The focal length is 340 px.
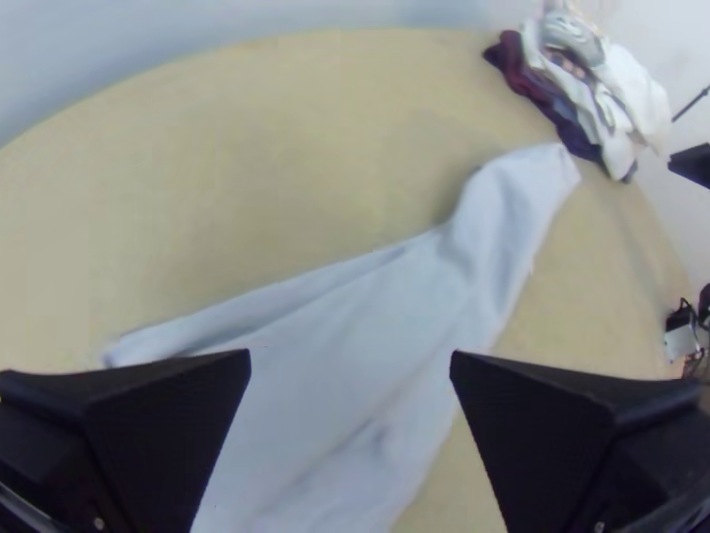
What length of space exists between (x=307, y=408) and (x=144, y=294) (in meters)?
0.134

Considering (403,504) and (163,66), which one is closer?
(403,504)

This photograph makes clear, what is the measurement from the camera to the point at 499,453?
0.074 m

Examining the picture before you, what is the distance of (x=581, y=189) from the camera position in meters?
0.418

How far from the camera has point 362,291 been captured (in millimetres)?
248

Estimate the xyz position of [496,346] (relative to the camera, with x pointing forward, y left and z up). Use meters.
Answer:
(0.266, -0.120, -0.068)

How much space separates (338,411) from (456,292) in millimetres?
126

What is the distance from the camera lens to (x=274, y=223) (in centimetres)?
25.0

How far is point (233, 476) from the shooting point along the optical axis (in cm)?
17.3

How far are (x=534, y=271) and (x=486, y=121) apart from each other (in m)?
0.214

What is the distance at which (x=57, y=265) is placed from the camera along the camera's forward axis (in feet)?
0.602

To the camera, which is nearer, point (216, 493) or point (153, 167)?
point (216, 493)

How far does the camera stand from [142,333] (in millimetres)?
190

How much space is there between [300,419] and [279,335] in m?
0.058

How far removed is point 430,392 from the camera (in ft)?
0.769

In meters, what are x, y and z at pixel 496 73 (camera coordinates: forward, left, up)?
(0.484, -0.245, 0.334)

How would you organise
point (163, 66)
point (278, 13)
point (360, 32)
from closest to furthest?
point (163, 66), point (278, 13), point (360, 32)

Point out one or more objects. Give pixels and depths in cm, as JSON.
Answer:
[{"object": "grey cloth", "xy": [362, 326], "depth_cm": 23.9}]
